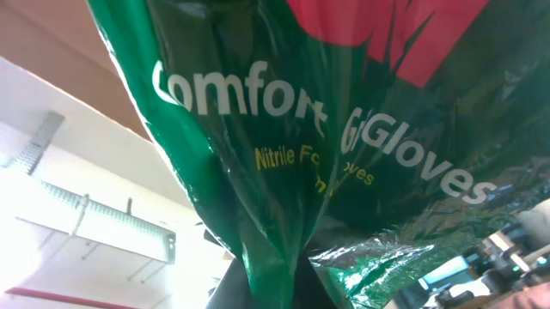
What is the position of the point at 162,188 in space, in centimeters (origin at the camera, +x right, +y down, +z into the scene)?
(-104.9, 33.5, 266.3)

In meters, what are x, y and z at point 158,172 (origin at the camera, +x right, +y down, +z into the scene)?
(-1.046, 0.180, 2.555)

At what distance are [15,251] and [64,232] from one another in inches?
12.74

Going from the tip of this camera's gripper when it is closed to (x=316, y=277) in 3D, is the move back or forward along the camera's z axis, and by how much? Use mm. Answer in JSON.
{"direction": "back", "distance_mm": 27}

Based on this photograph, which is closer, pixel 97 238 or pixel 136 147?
pixel 97 238

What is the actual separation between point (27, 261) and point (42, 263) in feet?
0.272

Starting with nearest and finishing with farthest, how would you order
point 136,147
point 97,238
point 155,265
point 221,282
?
1. point 221,282
2. point 97,238
3. point 155,265
4. point 136,147

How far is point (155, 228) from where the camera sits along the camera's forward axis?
2348mm

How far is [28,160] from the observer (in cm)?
186.8

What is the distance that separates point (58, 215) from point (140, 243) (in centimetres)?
57.9

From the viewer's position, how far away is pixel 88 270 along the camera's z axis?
2.014 meters

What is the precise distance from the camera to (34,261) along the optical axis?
183.1 cm

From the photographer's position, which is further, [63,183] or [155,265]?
[155,265]

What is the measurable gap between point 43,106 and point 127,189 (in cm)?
87.4

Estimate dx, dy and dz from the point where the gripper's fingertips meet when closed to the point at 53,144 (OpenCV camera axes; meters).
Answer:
(-1.725, -0.104, 2.082)

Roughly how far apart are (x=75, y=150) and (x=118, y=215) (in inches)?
25.88

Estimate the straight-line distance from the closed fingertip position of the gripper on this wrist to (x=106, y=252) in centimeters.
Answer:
229.0

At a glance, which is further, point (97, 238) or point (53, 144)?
point (53, 144)

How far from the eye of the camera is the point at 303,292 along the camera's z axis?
62 mm

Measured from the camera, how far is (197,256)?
2474 millimetres

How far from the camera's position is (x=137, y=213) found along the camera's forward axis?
7.601ft

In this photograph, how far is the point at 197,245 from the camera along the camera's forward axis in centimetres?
257.4

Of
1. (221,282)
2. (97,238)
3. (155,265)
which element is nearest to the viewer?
(221,282)

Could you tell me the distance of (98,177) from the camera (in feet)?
7.457

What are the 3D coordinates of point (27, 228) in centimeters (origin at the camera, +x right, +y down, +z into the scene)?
(-147.9, 45.5, 166.4)

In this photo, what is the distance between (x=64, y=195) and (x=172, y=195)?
0.946m

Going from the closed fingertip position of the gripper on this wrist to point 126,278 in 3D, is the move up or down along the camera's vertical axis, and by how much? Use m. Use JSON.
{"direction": "down", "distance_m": 0.943}
